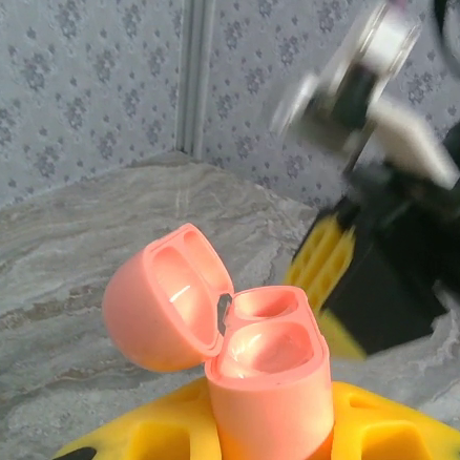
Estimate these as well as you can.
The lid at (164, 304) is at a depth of 6.5 centimeters.
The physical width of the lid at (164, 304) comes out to 2.5 centimeters.
